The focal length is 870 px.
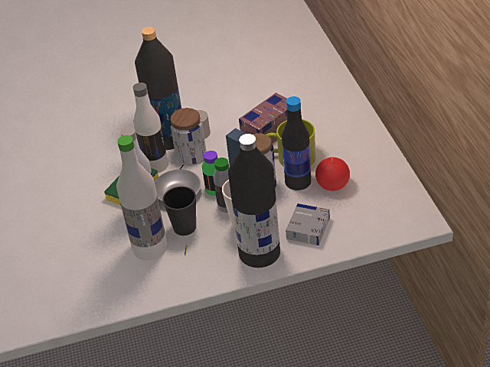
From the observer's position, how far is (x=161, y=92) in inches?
78.19

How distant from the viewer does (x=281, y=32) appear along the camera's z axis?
2.433 m

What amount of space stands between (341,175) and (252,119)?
10.94 inches

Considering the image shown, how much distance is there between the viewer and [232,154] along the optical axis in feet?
6.572

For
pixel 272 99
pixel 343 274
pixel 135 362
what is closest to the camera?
pixel 272 99

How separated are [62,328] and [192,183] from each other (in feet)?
1.512

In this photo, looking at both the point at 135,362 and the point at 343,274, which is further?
the point at 343,274

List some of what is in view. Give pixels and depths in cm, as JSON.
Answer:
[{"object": "box", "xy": [308, 224], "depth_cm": 184.3}, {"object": "bottle", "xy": [139, 205], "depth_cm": 173.5}]

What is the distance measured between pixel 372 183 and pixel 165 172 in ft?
1.546

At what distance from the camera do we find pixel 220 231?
6.198 feet

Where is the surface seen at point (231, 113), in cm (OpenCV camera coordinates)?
(-3.4, -17.5, 218.6)

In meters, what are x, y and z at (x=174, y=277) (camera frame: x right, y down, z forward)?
(-0.145, 0.194, 1.804)

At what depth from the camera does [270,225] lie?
1.735 m

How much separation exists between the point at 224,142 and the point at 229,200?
1.076 feet

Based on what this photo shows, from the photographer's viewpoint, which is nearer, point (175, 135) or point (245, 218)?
point (245, 218)

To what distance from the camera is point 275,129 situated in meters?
2.071

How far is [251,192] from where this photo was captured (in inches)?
65.21

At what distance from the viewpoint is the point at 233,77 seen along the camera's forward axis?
229.6 cm
